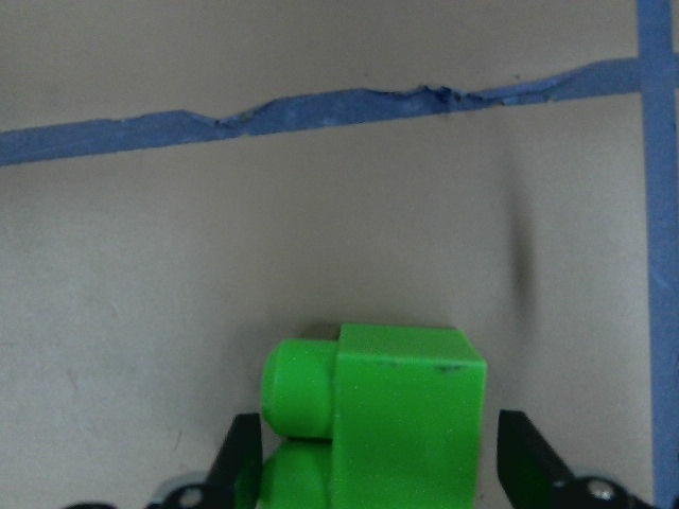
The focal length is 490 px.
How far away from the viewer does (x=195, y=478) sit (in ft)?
0.539

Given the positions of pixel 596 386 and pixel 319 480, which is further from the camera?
pixel 596 386

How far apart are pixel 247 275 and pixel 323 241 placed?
26 millimetres

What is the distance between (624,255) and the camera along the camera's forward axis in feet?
0.498

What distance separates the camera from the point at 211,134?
150 mm

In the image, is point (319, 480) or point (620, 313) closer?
point (319, 480)

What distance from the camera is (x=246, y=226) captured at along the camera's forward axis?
0.502ft

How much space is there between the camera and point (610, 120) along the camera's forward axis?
5.77 inches

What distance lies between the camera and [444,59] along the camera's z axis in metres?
0.146

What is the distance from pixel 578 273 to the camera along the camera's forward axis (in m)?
0.153

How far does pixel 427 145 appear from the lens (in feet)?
0.489

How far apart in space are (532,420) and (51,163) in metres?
0.172

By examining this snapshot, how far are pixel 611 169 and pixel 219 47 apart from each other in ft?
0.404

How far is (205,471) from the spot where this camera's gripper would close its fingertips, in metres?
0.058

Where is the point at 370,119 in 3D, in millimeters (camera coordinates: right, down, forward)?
(9, -41, 148)

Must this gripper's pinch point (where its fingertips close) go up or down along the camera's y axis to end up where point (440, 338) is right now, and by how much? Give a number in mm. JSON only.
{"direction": "up", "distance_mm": 33}

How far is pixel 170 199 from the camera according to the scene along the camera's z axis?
0.153 m

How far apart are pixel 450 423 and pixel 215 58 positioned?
122mm

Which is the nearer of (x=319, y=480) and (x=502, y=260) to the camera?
(x=319, y=480)

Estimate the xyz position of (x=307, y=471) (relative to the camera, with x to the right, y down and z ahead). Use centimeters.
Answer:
(-0.9, 5.8, 13.3)

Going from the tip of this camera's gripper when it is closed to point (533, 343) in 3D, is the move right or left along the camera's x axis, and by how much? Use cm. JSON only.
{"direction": "right", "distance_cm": 4.9}

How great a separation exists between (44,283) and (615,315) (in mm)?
181

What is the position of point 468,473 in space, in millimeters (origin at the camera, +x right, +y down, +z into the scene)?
(33, 56, 127)

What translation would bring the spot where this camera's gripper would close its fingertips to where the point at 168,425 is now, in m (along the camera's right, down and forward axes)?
(-0.069, -0.001, 0.002)

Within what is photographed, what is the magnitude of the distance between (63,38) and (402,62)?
10.2 centimetres
